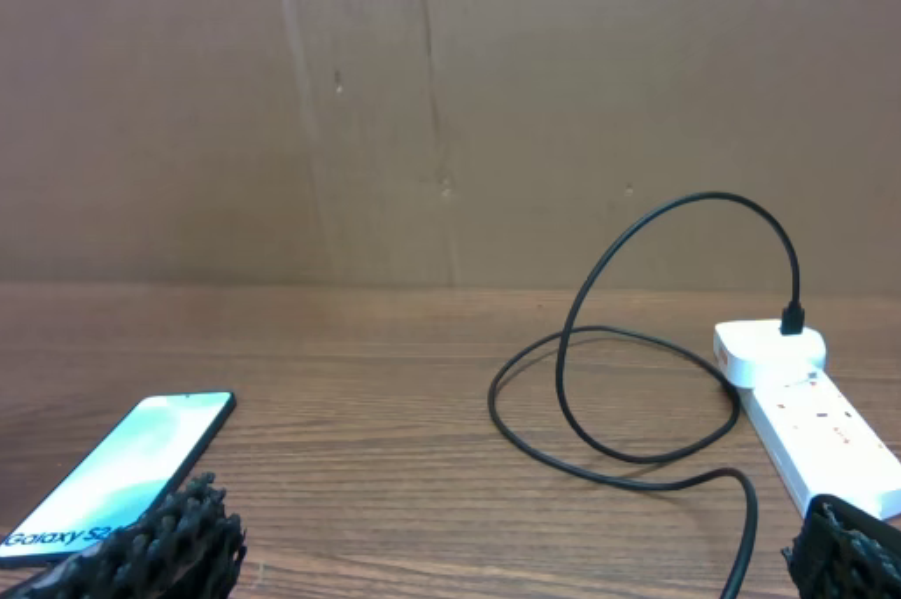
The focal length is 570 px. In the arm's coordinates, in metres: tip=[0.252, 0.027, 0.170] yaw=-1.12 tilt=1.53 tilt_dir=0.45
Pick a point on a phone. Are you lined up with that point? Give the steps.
Phone: pixel (139, 463)
Where the gripper would land if it went straight down: below the image
Error right in the image ≈ -0.268 m
Error up in the image ≈ 0.222 m
Image right, in the arm's axes = (cos(yaw), sin(yaw)) = (cos(-1.12), sin(-1.12)) = (0.436, -0.900)
Image up, in the arm's axes = (-sin(yaw), cos(yaw)) = (0.900, 0.436)
Move = error right × image right + error up × image up = -0.268 × (0.436, -0.900) + 0.222 × (0.900, 0.436) = (0.083, 0.338) m
New position = tip + move = (0.252, 0.027) + (0.083, 0.338) = (0.335, 0.365) m
Distance to move = √(0.083² + 0.338²) = 0.348 m
Lined up (within 0.02 m)? 0.348 ≥ 0.02, so no
